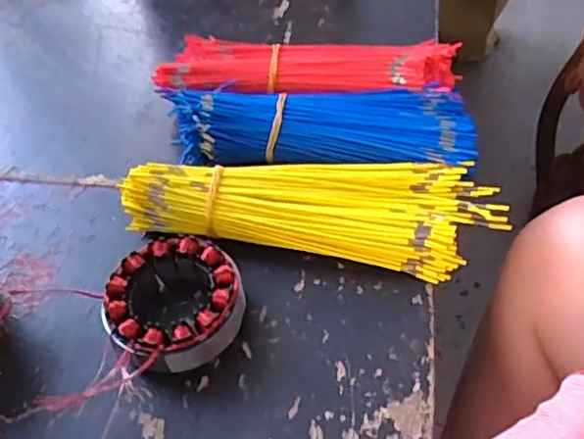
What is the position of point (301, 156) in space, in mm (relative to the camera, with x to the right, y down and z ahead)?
(7, -50, 491)

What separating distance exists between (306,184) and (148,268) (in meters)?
0.127

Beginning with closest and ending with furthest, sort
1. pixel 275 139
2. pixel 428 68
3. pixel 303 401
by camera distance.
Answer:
1. pixel 303 401
2. pixel 275 139
3. pixel 428 68

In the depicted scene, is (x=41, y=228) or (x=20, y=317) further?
(x=41, y=228)

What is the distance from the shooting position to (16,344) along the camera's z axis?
1.382 feet

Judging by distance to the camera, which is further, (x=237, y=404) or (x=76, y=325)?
(x=76, y=325)

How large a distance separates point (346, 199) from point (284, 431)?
166mm

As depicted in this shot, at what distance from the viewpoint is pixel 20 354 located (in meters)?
0.416

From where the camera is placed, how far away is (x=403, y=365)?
1.257 ft

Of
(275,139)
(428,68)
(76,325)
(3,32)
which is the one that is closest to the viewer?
(76,325)

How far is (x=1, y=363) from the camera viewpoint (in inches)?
16.18

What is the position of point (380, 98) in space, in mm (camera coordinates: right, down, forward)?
(73, -100, 511)

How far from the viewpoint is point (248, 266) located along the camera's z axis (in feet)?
1.461

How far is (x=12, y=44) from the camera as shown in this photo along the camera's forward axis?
2.249 ft

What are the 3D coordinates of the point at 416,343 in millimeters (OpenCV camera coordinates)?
(79, 78, 392)

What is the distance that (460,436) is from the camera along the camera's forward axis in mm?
487

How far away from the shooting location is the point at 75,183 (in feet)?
1.694

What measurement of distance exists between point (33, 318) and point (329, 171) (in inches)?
9.24

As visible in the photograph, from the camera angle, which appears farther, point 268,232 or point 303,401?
point 268,232

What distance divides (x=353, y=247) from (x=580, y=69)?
0.689 metres

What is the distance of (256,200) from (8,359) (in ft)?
0.647

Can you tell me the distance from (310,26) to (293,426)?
447mm

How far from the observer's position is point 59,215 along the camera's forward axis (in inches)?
19.52
